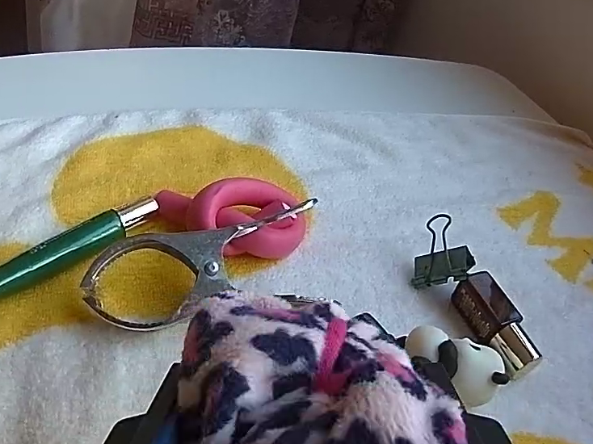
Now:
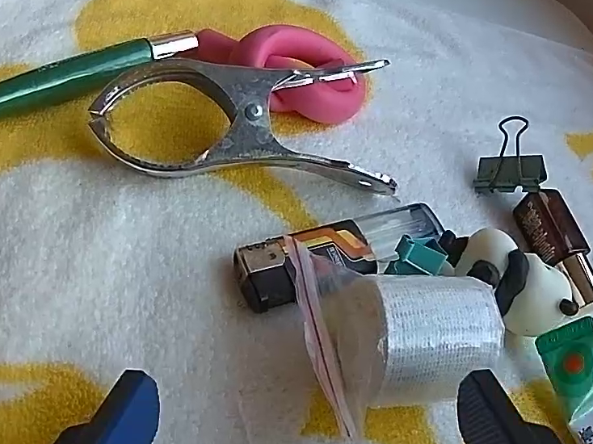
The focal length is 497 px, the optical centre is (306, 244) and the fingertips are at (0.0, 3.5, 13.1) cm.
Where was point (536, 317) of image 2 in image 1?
[472, 393]
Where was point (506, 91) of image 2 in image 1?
[438, 181]
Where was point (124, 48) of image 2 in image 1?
[97, 221]
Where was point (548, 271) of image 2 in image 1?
[478, 351]
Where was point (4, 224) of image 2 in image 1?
[29, 386]
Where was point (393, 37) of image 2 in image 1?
[328, 156]
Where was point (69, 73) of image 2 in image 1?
[57, 251]
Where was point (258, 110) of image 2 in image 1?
[214, 266]
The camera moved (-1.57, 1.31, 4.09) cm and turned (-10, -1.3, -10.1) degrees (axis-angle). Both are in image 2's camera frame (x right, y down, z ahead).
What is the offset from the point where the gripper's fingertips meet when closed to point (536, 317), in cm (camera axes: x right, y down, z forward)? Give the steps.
In image 1: (472, 393)
Lens distortion: too large to triangulate
Estimated depth ≈ 16.2 cm
Right of the camera ≈ 8.2 cm
Down from the camera ≈ 2.6 cm
From the fingertips = (right, down, depth) - fingertips = (8.2, 2.6, 16.2) - (0.0, 3.5, 13.1) = (8.2, -0.9, 3.1) cm
Would closing now pinch that exact spot? no
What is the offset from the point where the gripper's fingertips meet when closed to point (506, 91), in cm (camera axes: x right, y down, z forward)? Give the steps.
In image 1: (438, 181)
Lens distortion: too large to triangulate
Estimated depth ≈ 28.9 cm
Right of the camera ≈ 12.8 cm
Down from the camera ≈ -9.8 cm
From the fingertips = (right, down, depth) - fingertips = (12.8, -9.8, 28.9) - (0.0, 3.5, 13.1) = (12.8, -13.3, 15.8) cm
Would closing now pinch that exact spot? no
